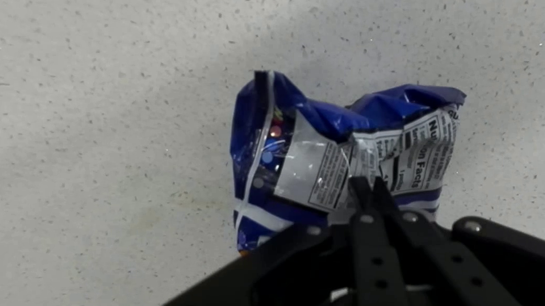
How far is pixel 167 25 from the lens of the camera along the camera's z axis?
224 millimetres

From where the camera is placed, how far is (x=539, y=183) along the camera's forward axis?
10.25 inches

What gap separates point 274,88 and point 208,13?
86mm

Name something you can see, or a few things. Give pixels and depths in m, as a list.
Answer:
- bag (302, 173): 0.165 m

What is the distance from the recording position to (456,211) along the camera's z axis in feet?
0.903

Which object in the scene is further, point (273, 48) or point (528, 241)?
point (273, 48)

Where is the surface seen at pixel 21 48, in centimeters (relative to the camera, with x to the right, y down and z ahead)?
(-14.6, -6.1, 23.5)

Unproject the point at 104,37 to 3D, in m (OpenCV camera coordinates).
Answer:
(-0.096, -0.066, 0.230)

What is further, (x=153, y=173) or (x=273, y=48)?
(x=153, y=173)

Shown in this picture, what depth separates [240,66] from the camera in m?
0.233

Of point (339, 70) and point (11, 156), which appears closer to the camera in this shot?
point (339, 70)

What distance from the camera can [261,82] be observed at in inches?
6.44

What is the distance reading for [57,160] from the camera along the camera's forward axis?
26.7 cm

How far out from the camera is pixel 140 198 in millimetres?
279

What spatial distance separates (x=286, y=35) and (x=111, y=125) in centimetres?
12.6

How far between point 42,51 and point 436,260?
241 mm

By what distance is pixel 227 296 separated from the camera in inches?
3.65

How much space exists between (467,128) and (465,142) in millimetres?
10
